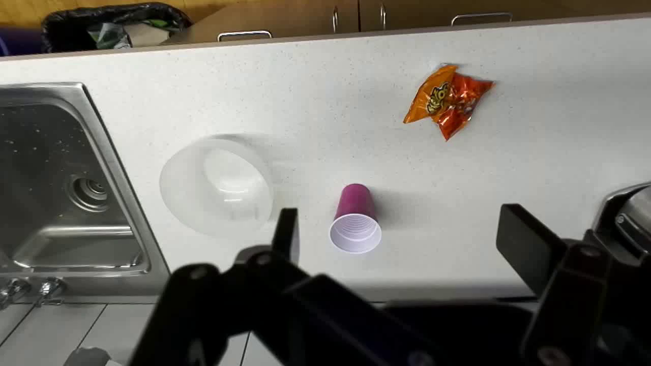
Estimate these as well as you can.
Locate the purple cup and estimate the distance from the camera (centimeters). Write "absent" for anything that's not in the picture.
(356,201), 67cm
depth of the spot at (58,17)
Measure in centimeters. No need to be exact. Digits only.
107
